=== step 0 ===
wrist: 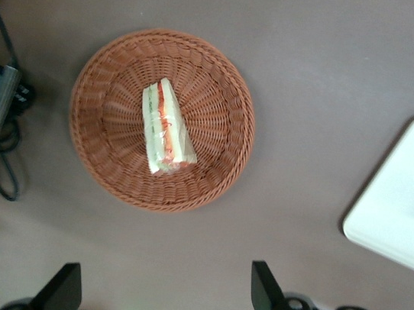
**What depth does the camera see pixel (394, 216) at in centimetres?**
55.5 cm

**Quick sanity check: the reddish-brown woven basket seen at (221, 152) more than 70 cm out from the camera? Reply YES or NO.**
NO

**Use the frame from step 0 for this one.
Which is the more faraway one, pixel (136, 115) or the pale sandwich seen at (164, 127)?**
pixel (136, 115)

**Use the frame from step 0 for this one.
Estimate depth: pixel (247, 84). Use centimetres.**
50.0 cm

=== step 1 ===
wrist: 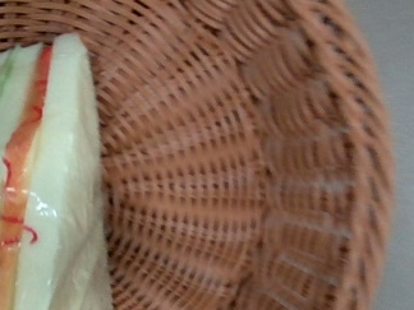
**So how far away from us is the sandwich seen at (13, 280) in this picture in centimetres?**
14.5 cm

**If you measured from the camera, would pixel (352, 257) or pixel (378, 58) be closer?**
pixel (352, 257)

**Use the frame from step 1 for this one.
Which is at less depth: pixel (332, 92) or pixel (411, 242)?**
pixel (332, 92)

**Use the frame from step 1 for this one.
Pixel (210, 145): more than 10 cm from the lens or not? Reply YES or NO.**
YES

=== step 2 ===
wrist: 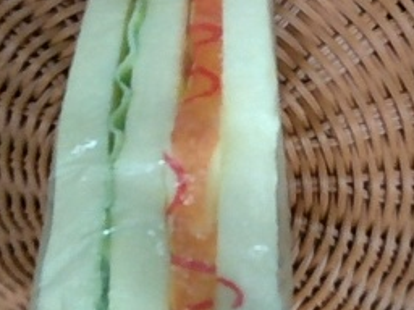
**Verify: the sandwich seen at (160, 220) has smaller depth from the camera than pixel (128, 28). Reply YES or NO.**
YES

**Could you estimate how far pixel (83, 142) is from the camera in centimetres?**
14.5 cm

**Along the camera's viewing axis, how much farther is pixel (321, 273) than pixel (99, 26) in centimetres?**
5.2 cm

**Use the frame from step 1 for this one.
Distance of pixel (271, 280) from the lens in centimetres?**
23.6 cm

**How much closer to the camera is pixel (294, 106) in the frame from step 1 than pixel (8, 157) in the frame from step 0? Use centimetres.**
33.4 cm

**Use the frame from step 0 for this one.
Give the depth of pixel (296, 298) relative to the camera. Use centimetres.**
11.3 cm

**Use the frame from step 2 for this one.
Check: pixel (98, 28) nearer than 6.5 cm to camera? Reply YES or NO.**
NO

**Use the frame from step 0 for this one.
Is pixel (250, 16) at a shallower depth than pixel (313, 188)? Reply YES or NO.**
YES

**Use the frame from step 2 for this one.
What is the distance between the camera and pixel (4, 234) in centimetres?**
22.8 cm

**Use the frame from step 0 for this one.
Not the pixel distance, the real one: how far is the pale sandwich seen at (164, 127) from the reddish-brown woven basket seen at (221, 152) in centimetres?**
13.9 cm

